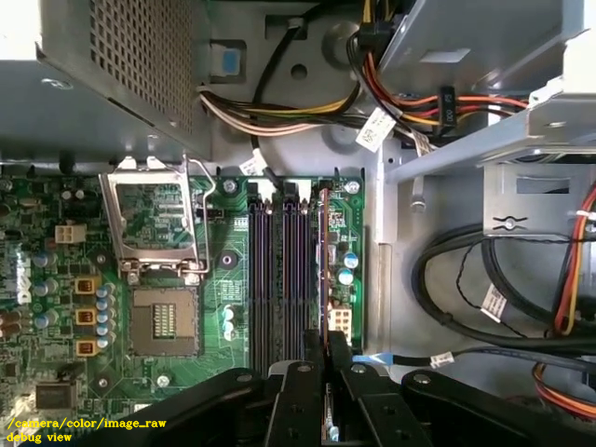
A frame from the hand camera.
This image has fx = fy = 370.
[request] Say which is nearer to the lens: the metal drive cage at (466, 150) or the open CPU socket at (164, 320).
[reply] metal drive cage
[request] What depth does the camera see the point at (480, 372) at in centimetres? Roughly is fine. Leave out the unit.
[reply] 24
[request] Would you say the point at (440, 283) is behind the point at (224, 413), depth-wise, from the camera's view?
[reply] Yes
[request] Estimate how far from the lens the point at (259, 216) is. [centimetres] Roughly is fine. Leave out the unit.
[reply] 21
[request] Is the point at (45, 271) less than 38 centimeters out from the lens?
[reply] Yes
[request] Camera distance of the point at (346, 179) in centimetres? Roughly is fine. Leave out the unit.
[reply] 22
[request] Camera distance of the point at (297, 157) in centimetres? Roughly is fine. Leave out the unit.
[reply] 23
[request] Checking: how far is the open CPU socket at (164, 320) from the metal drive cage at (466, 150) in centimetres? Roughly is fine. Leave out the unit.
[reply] 19
